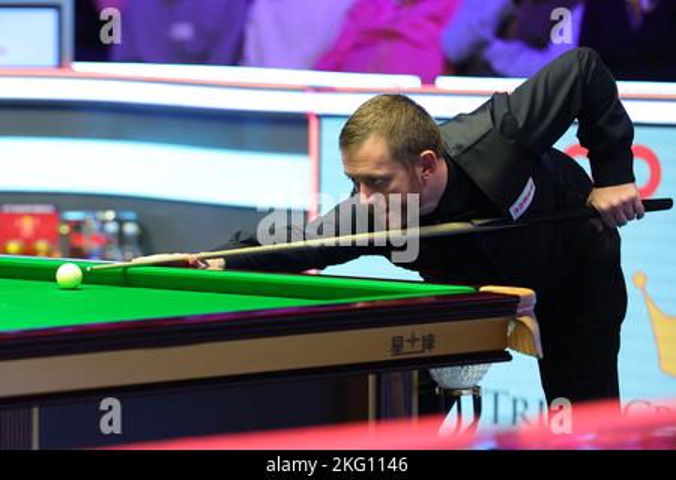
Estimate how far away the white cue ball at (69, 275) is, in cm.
622.7
